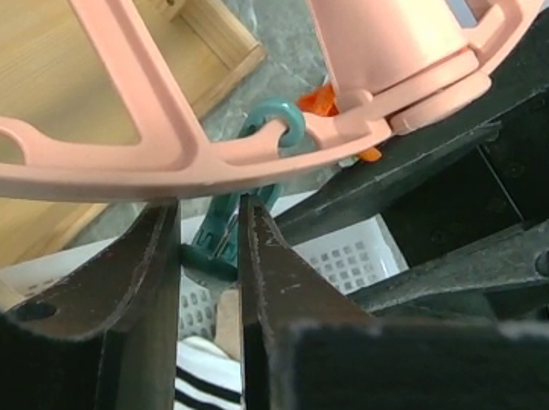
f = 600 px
1. Tell me how far the end effector's fingertips are from the teal clip. (in cm)
1.3 cm
